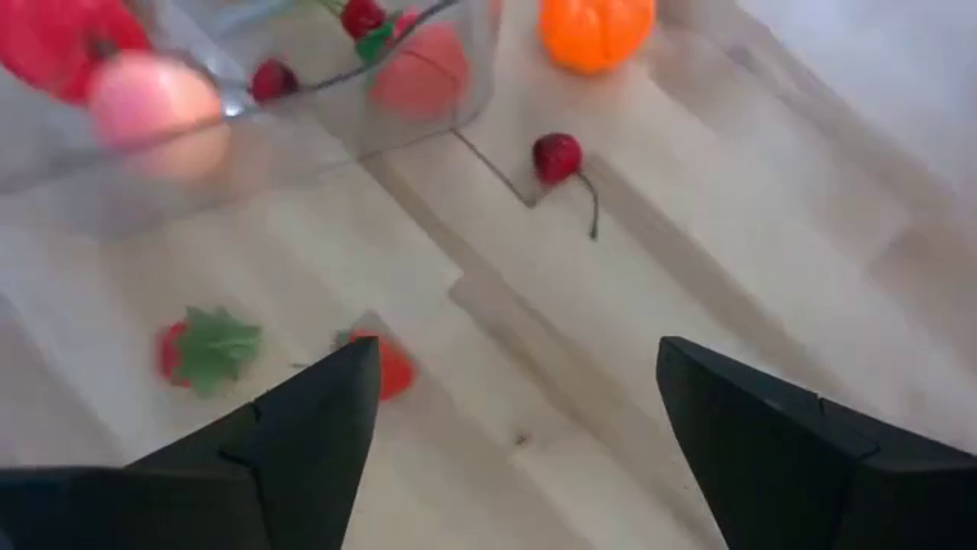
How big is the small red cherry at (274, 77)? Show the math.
Physical size ≈ 2.1 cm
Endpoints: (252, 85), (294, 71)
Apparent size = √((294 - 252)² + (85 - 71)²) = 44 px
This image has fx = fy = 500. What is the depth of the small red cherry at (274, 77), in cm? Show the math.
Distance from the camera = focal length · physical size / apparent size = 500 · 2.1 / 44 = 23.9 cm
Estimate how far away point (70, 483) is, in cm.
3.4
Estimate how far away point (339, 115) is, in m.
0.250
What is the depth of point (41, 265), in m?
0.250
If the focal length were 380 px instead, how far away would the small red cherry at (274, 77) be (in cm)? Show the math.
Distance from the camera = focal length · physical size / apparent size = 380 · 2.1 / 44 = 18.1 cm
